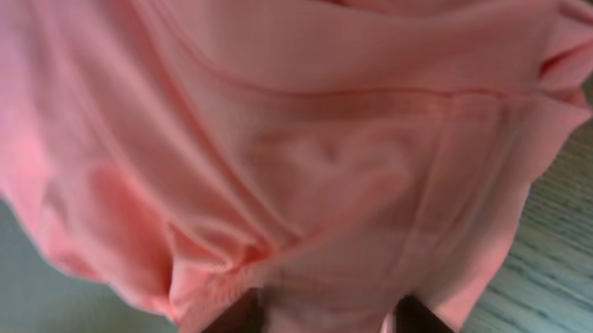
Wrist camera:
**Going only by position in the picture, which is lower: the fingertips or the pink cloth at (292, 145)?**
In the picture, the fingertips appear lower than the pink cloth at (292, 145).

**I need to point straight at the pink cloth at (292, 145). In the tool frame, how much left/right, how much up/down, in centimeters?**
The gripper should go 1.0 cm to the left and 4.2 cm up.

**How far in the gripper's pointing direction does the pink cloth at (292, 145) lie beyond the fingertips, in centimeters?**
Close to 1.7 cm.

